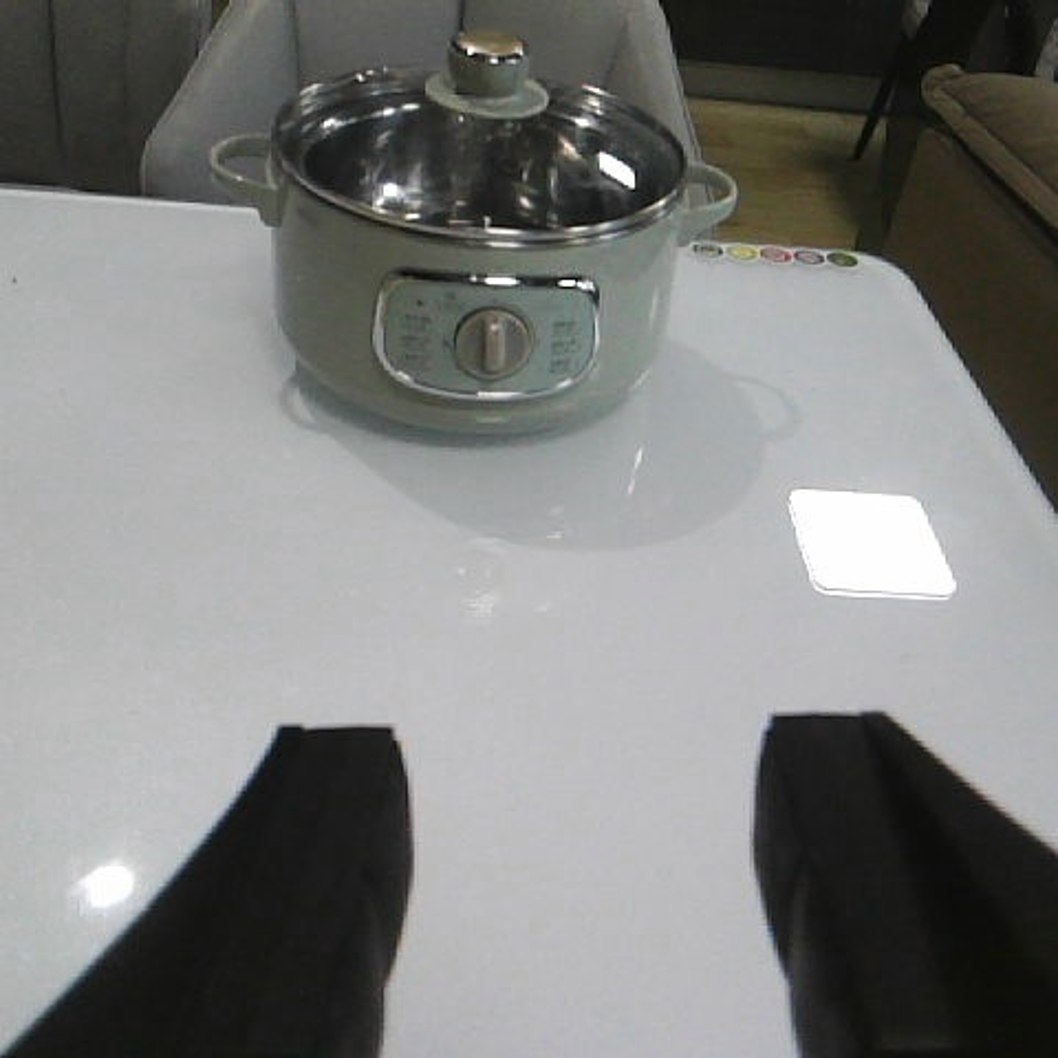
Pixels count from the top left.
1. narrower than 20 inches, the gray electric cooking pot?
Yes.
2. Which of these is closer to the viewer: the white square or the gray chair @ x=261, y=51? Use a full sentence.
Looking at the white square and the gray chair @ x=261, y=51, the camera sits closer to the white square.
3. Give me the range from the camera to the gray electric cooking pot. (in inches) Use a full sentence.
Relative to the camera, the gray electric cooking pot sits at a depth of 21.8 inches.
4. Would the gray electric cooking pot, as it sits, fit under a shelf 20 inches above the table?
Yes.
